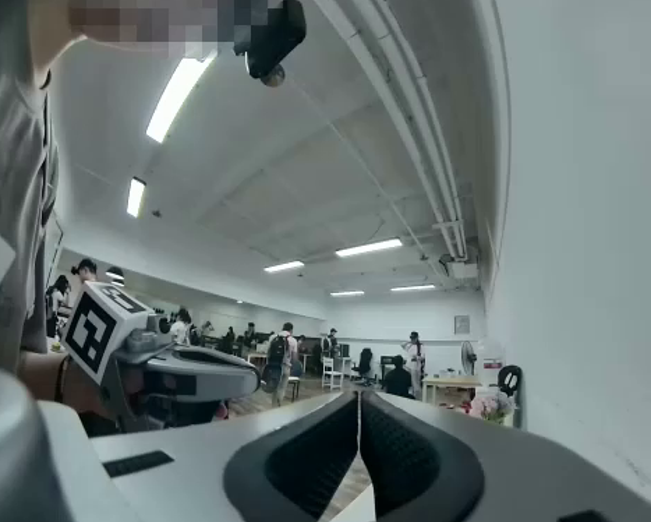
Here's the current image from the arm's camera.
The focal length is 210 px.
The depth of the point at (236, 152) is 2.99 m.
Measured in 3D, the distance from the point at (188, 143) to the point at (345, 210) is 2.72 m.
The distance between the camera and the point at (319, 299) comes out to 5.89 m.
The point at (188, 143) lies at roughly 2.81 m from the camera.
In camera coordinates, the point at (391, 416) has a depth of 0.07 m.
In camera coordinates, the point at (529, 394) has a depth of 0.62 m.
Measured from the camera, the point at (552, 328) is 0.44 m away.
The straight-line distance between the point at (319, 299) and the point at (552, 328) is 5.59 m.
